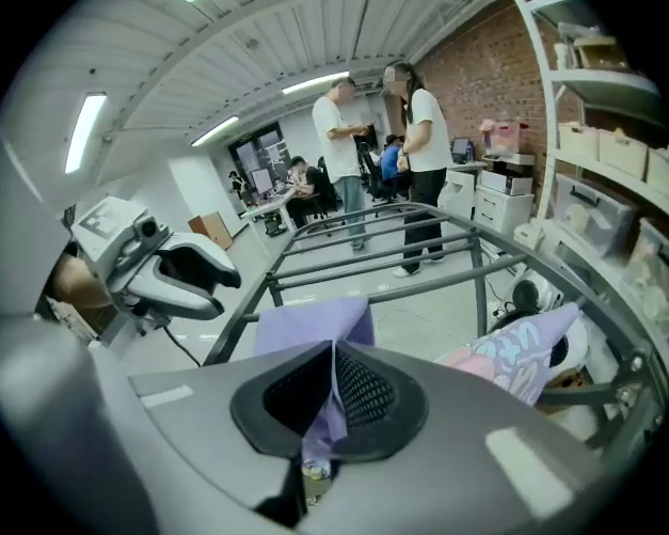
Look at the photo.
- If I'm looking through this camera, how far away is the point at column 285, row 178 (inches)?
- Maybe 110.5 inches.
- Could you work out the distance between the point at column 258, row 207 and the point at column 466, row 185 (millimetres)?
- Straight line: 2334 millimetres.
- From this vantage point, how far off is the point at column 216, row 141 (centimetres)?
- Roughly 307.4 centimetres from the viewpoint.
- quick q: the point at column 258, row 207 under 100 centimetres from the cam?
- No.
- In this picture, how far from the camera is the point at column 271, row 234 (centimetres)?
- Around 303.3 centimetres.
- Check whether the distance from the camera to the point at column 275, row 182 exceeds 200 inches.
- No.
